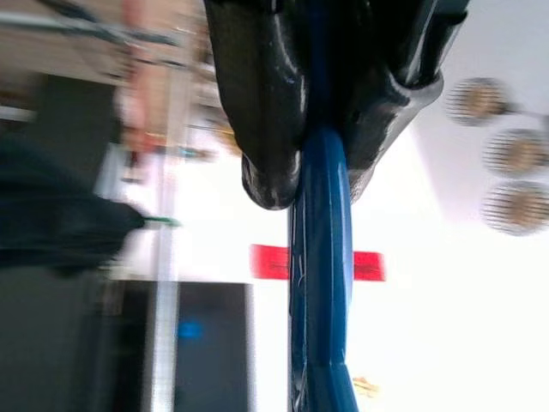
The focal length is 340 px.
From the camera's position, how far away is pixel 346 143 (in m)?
0.070

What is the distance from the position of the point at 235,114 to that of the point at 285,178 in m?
0.018

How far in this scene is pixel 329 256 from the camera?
6.4 cm

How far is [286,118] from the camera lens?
0.207 ft

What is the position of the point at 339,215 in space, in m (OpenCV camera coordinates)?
(0.012, 0.001, 0.064)

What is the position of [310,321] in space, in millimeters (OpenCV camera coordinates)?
(7, 22, 65)

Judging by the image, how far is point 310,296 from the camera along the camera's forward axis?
6.5 cm

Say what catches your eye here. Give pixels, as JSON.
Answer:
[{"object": "blue hanger", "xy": [319, 283]}]

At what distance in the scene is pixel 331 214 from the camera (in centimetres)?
6.4

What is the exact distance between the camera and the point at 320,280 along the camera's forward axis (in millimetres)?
64

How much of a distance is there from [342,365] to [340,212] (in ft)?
0.092

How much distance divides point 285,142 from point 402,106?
23 millimetres

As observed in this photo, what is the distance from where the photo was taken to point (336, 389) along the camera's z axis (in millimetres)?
60

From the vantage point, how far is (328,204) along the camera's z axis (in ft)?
0.208
